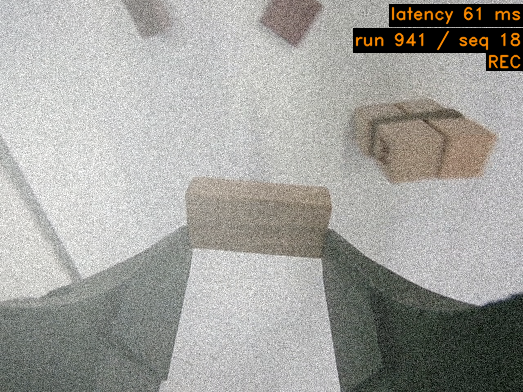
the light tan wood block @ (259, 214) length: 2 inches
